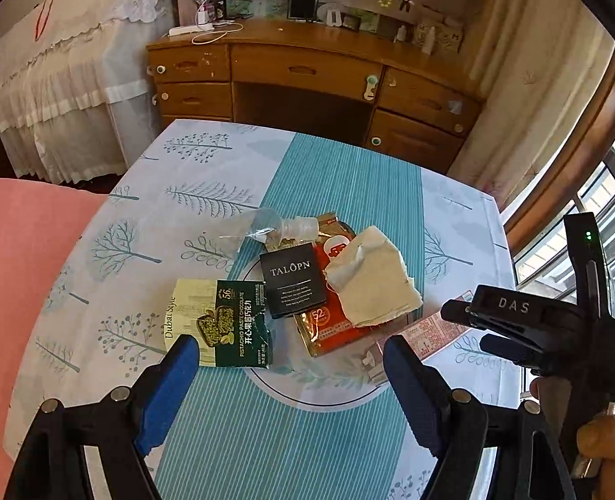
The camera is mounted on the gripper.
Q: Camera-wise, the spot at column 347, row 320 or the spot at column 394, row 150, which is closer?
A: the spot at column 347, row 320
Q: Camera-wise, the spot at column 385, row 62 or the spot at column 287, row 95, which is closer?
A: the spot at column 385, row 62
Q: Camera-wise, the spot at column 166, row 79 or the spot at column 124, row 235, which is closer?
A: the spot at column 124, row 235
